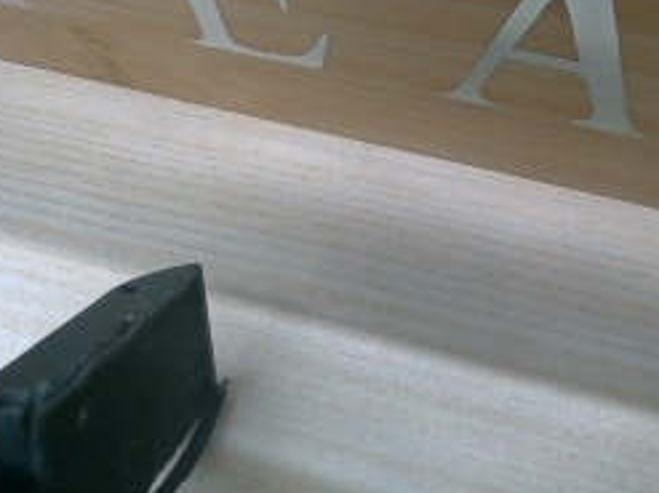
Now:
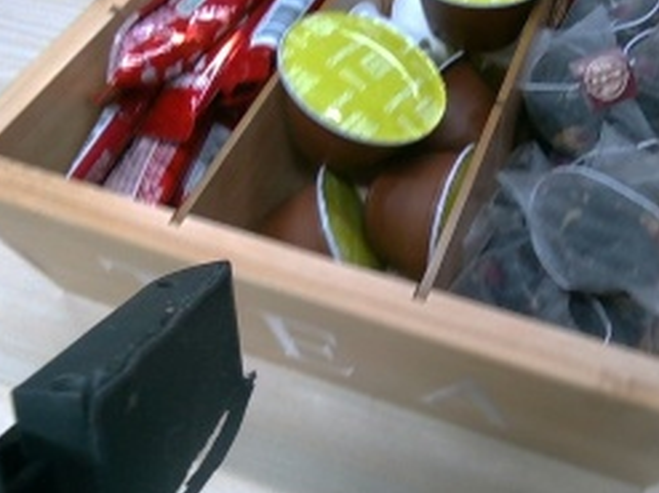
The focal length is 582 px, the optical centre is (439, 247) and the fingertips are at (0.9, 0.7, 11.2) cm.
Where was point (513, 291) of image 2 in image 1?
out of view
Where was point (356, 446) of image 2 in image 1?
[340, 213]
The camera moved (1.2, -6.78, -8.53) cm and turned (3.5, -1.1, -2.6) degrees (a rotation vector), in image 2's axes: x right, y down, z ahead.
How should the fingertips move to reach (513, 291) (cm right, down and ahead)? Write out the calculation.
In image 1: out of view, so can't triangulate
Estimated depth ≈ 18.0 cm
Right of the camera = (x - centre x) · depth / focal length = (513 - 439) · 18.0 / 582 = 2.3 cm
Down from the camera = (y - centre y) · depth / focal length = (291 - 247) · 18.0 / 582 = 1.4 cm
Offset = (right, down, depth) - fingertips = (2.3, 1.4, 18.0) - (0.9, 0.7, 11.2) = (1.4, 0.7, 6.8) cm
Is that point where the fingertips would close? no
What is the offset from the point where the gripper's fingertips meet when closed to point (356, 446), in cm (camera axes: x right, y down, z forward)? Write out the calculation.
In image 1: (340, 213)
Lens distortion: small
Without the rotation = (340, 213) rotated by (-3.5, 1.1, 2.6) degrees = (352, 244)
Disparity in y = 244 - 446 = -202 px
Pixels from centre = 244 - 247 = -3 px
Depth = (focal length · move down - pixels from centre · move ahead) / disparity = (582 · (-6.78) - (-3) · (-8.53)) / (-202) = (-3945.96 - 25.59) / (-202) = -3971.55 / (-202) = 19.7 cm
Right of the camera = (x - centre x) · depth / focal length = (356 - 439) · 19.7 / 582 = -2.8 cm
Down from the camera = (y - centre y) · depth / focal length = (446 - 247) · 19.7 / 582 = 6.7 cm
Offset = (right, down, depth) - fingertips = (-2.8, 6.7, 19.7) - (0.9, 0.7, 11.2) = (-3.7, 6.0, 8.5) cm
Is that point where the fingertips would close? no
